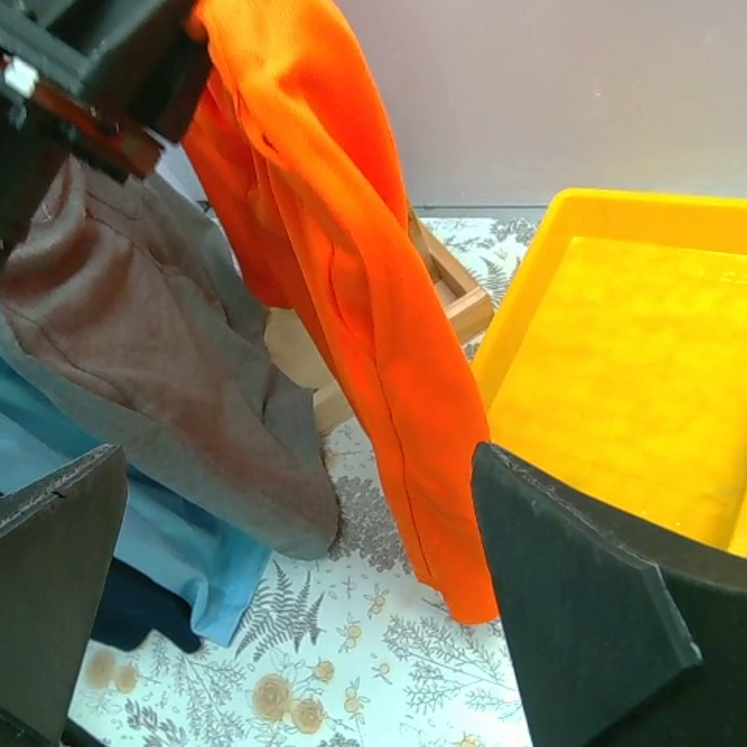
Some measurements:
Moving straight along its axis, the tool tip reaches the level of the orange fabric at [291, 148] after 101 mm.
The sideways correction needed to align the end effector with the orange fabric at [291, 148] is 3 mm left.
